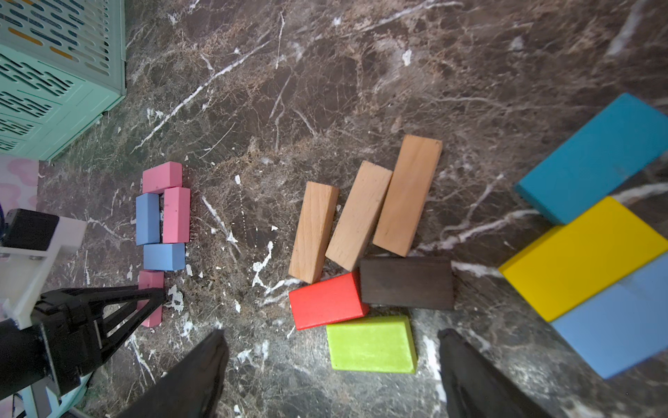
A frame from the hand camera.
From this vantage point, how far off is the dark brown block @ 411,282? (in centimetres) 15
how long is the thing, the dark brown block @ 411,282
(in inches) 2
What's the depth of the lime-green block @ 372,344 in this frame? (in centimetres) 16
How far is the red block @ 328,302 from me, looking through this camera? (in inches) 7
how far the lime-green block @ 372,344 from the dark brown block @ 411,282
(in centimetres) 5
